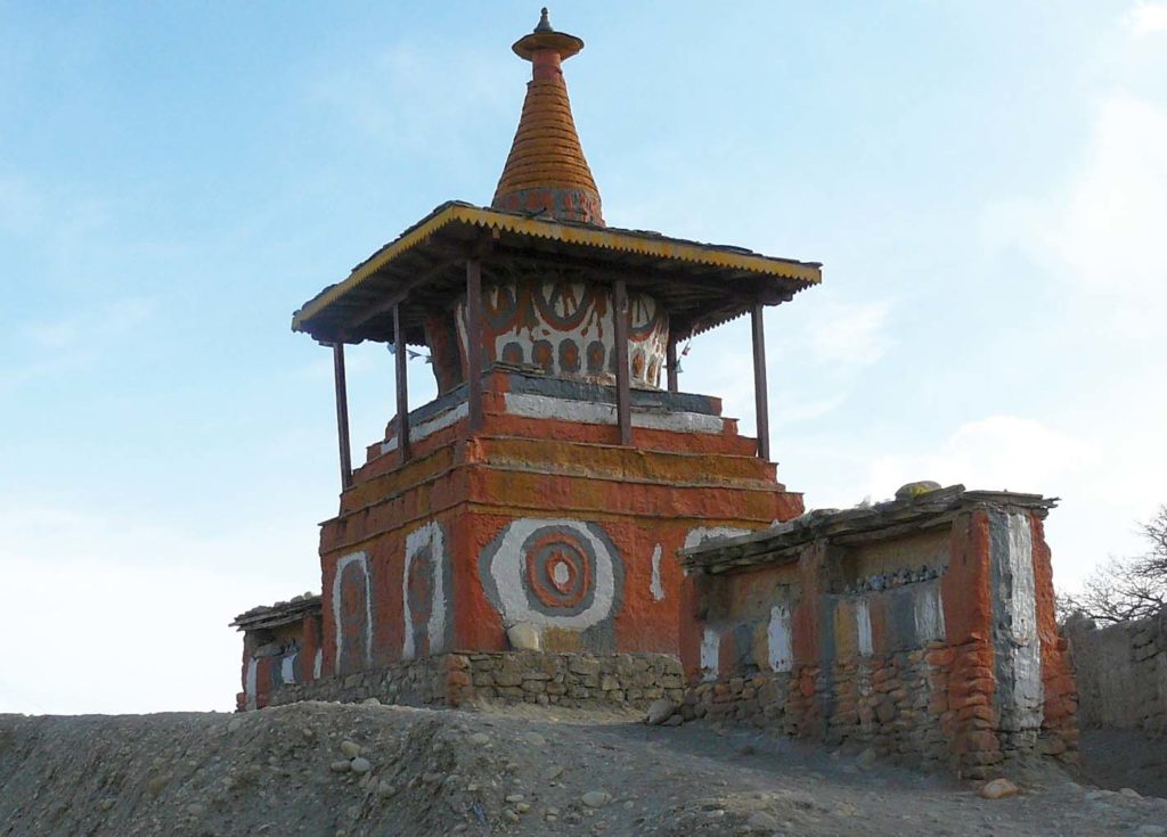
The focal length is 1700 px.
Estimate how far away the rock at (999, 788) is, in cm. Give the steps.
Edges: (981, 794), (1017, 785)
True span ~ 30.0 cm
Span in pixels = sqrt((1017 - 981)**2 + (794 - 785)**2) = 37 px
Depth = focal length * true span / span in pixels = 1700 * 30.0 / 37 = 1378.4 cm
